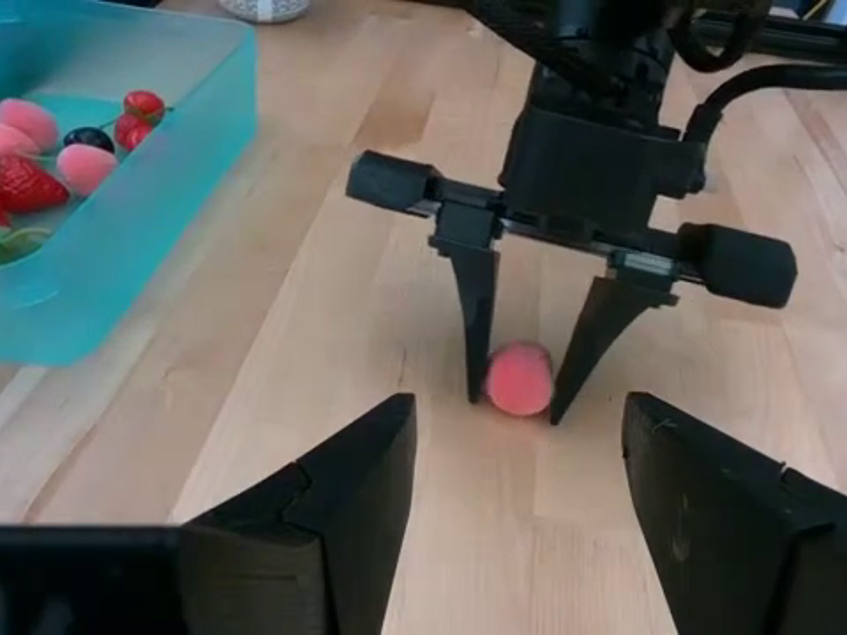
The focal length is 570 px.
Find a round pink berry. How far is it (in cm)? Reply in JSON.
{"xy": [517, 381], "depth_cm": 25.6}
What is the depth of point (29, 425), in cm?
23.5
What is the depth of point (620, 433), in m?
0.27
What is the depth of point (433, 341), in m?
0.29
